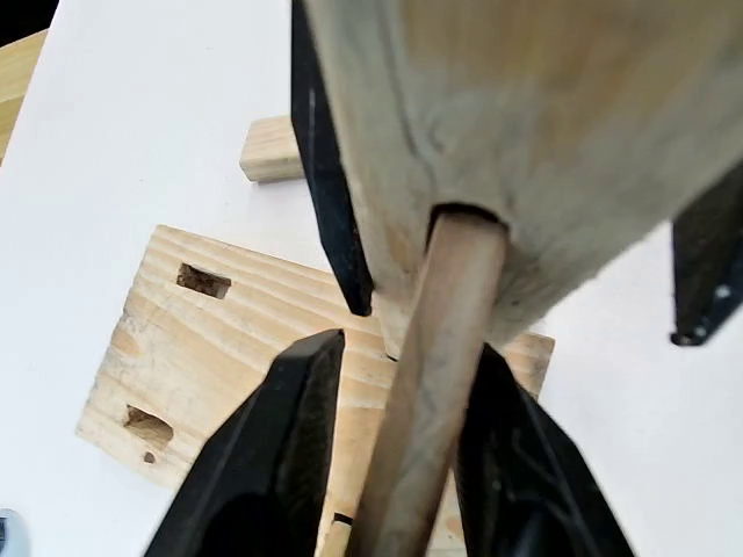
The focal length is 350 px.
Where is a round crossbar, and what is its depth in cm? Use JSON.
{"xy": [447, 280], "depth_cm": 5.8}
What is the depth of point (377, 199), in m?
0.06
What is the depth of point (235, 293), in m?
0.17
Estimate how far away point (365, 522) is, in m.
0.06
